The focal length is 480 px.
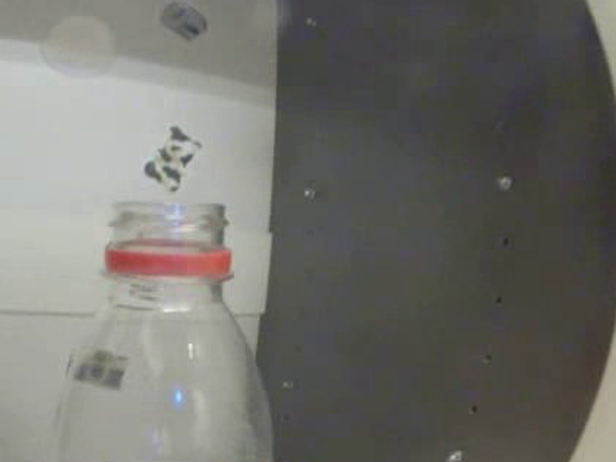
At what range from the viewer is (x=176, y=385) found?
9.2cm

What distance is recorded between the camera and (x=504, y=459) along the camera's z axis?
197 mm

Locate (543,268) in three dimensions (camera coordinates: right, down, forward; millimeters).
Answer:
(117, 18, 206)

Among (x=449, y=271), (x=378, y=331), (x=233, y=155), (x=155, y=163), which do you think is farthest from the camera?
(x=233, y=155)

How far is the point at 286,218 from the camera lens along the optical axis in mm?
376

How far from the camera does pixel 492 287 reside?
22.9 cm

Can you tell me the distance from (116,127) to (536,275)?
0.952ft

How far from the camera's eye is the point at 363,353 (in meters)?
0.293

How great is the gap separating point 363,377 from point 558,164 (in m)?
0.186

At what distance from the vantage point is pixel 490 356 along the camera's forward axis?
0.222 m

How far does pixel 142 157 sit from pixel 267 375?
0.727 feet

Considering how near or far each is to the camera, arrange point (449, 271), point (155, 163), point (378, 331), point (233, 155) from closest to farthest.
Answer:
point (449, 271)
point (378, 331)
point (155, 163)
point (233, 155)

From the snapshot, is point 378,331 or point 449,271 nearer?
point 449,271

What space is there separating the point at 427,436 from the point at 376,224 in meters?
0.150

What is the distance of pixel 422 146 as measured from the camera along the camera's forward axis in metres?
0.276

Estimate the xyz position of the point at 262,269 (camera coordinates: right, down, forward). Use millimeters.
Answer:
(-37, 36, 384)

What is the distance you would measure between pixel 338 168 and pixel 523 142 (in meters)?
0.146

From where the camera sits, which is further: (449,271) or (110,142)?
(110,142)

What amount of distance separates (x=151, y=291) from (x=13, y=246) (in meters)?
0.228

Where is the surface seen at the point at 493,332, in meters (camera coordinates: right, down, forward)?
(0.099, 0.056, 0.223)

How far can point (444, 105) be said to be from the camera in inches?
10.36

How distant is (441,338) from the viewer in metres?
0.249

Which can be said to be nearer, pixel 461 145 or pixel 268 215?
pixel 461 145
